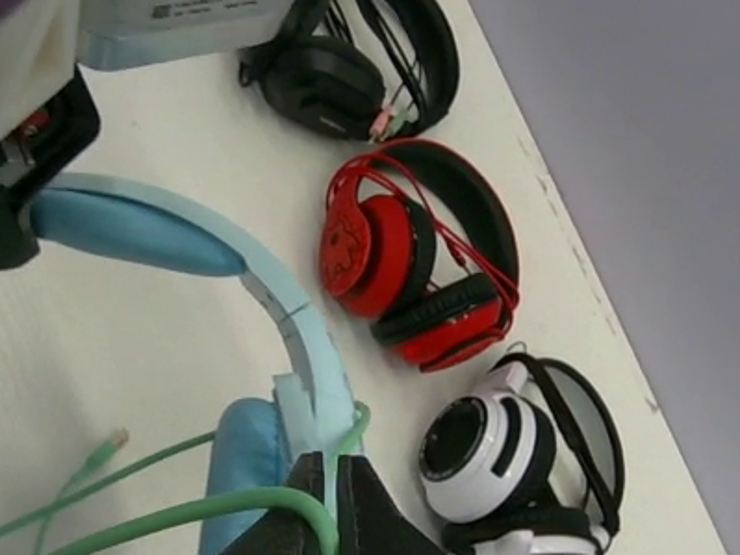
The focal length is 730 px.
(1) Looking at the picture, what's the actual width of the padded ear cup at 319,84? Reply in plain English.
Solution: Something like 3.3 inches.
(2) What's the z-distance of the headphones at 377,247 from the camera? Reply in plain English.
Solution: The camera is 18.9 inches from the headphones at 377,247.
